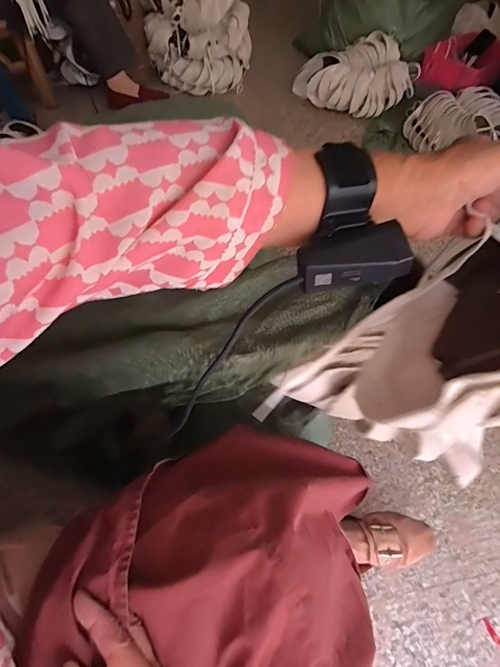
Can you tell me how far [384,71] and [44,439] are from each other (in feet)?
5.412

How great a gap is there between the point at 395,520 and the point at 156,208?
0.668 m

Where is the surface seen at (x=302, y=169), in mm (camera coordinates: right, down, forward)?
(32, -101, 227)

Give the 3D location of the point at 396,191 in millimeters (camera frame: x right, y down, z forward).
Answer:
(99, -96, 249)

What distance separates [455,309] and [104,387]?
43.0cm

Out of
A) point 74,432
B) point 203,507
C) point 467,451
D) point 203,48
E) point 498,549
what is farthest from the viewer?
point 203,48

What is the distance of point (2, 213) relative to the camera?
0.151 meters

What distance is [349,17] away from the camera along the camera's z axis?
1492 mm

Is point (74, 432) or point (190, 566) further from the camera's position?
point (74, 432)

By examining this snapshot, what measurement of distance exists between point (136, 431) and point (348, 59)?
4.957 ft

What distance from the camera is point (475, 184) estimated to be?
0.833 ft

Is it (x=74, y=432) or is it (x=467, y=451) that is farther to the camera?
(x=74, y=432)

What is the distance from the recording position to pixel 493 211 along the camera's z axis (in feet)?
0.969

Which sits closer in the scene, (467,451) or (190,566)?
(190,566)

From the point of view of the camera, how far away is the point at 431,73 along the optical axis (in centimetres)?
155.5

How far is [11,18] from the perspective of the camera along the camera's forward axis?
3.565 ft

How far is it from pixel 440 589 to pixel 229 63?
1.715 metres

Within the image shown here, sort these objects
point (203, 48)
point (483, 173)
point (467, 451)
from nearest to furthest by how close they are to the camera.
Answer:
1. point (483, 173)
2. point (467, 451)
3. point (203, 48)

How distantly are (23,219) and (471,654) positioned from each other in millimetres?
875

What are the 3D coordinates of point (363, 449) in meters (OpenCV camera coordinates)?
(0.239, 0.245, 0.777)

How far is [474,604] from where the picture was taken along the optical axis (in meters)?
0.648

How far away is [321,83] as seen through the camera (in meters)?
1.351

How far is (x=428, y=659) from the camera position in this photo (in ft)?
1.991
